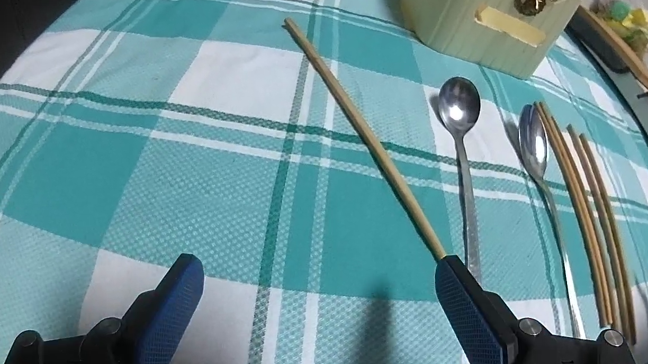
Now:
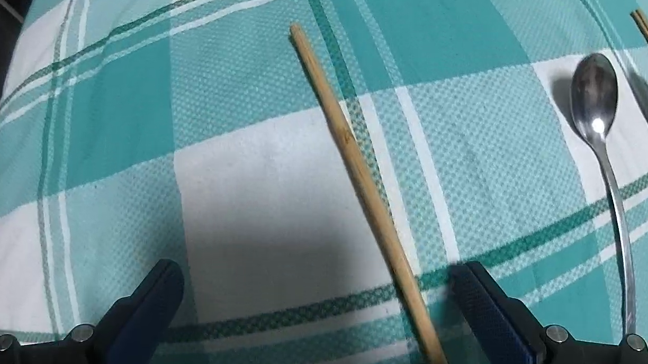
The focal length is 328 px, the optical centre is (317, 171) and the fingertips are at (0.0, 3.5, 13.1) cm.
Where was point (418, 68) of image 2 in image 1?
[349, 59]
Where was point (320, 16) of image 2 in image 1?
[311, 25]
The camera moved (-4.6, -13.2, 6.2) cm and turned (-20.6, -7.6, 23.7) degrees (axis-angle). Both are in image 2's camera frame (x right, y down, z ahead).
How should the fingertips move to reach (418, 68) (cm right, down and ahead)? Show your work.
Same point in image 1: (349, 59)
Lens distortion: small
Without the rotation = (349, 59) rotated by (20.6, 7.6, -23.7) degrees = (317, -113)
Disparity in y = -113 - 68 = -181 px
Pixels from centre = -113 - 171 = -284 px
Depth = (focal length · move down - pixels from centre · move ahead) / disparity = (328 · (-13.2) - (-284) · 6.2) / (-181) = (-4329.6 - (-1760.8)) / (-181) = -2568.8 / (-181) = 14.2 cm
Right of the camera ≈ 4.7 cm
Down from the camera ≈ -4.8 cm
Offset = (right, down, depth) - fingertips = (4.7, -4.8, 14.2) - (0.0, 3.5, 13.1) = (4.7, -8.3, 1.1) cm
Between the fingers? no
